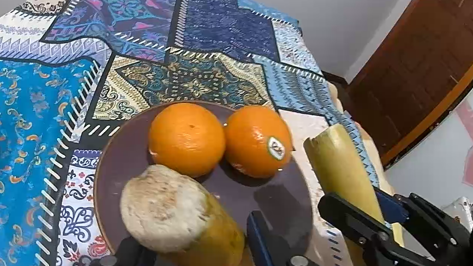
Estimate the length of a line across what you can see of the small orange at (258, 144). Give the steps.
Actual size ≈ 6.3 cm
Edge pixels: (257, 105), (259, 177)
Apparent size = √((259 − 257)² + (177 − 105)²) = 72 px
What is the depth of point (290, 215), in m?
0.201
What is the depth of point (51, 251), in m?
0.130
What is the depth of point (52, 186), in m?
0.150
